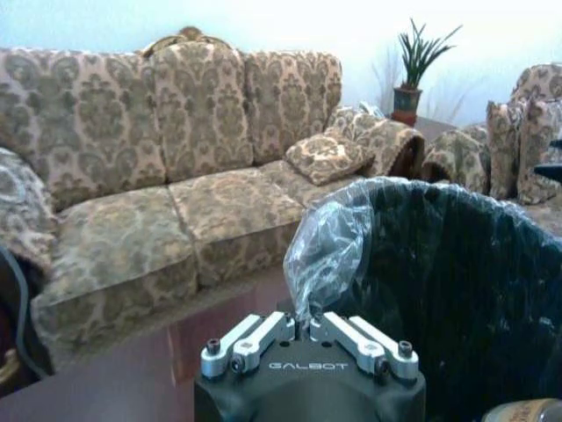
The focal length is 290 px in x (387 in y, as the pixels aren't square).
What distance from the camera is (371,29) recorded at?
247.9 centimetres

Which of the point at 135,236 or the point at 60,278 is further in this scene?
the point at 135,236

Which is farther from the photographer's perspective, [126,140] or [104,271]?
[126,140]

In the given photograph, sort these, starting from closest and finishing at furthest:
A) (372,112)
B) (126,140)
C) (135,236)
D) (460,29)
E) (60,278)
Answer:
(60,278), (135,236), (126,140), (372,112), (460,29)

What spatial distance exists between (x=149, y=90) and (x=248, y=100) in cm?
55.6

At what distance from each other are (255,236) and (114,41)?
3.831ft

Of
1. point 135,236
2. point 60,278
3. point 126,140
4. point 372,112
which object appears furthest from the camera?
point 372,112

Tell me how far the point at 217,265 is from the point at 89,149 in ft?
2.547

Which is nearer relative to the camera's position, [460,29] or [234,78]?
[234,78]

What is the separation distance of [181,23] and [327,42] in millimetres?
1132

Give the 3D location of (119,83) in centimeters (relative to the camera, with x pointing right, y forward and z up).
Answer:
(-80.1, 139.5, 47.4)

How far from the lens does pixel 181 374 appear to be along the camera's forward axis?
0.641 meters

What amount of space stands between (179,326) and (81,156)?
1001 millimetres

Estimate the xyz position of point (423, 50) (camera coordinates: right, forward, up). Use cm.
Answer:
(125.5, 252.8, 107.9)

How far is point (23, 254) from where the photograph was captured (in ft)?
2.995

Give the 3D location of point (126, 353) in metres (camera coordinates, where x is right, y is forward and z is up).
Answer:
(-0.373, 0.673, -0.253)

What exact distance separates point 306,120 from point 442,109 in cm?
205.8

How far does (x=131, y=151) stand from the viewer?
1447 mm

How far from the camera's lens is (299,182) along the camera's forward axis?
1604 mm

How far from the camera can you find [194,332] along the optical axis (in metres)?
0.733

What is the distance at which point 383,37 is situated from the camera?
2579 millimetres

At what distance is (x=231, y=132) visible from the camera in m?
1.703

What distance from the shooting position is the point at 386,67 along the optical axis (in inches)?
106.35
